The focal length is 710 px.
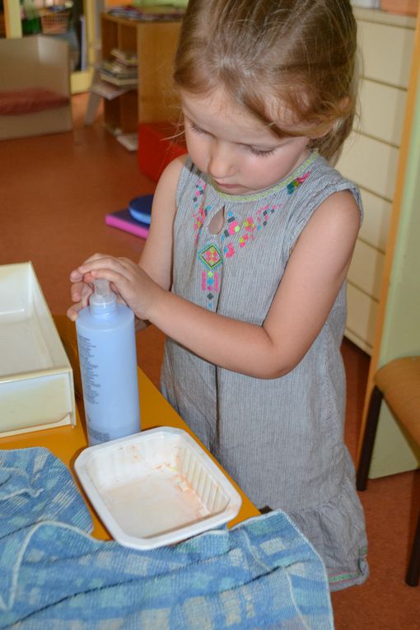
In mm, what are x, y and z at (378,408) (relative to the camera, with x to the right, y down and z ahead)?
(394, 219, 1666)

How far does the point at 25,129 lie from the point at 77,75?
1.25 meters

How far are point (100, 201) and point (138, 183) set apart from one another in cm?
32

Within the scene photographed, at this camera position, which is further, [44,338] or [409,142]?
[409,142]

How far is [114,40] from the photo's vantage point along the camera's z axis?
15.7 ft

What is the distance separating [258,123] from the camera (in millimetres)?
770

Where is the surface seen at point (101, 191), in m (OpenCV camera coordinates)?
(-0.58, -0.67, 3.84)

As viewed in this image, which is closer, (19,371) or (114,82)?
(19,371)

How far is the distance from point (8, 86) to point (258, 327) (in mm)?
4514

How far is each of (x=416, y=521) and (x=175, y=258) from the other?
1.04 m

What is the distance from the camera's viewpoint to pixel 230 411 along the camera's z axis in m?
1.02

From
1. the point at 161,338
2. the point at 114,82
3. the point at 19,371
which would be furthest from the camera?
the point at 114,82

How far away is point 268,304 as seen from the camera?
96 centimetres

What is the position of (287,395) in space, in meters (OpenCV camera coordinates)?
(0.11, 0.11, 1.01)

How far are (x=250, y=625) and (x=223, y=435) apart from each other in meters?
0.43

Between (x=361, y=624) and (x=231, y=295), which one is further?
(x=361, y=624)

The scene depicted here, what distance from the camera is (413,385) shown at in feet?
4.99

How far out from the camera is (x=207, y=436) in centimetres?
111

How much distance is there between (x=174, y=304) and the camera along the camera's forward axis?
0.86 metres

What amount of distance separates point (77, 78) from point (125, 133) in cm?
129

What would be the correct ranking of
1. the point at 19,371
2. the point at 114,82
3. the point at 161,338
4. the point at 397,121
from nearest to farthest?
the point at 19,371 < the point at 397,121 < the point at 161,338 < the point at 114,82

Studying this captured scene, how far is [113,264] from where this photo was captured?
2.60 feet

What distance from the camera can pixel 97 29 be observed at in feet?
18.5
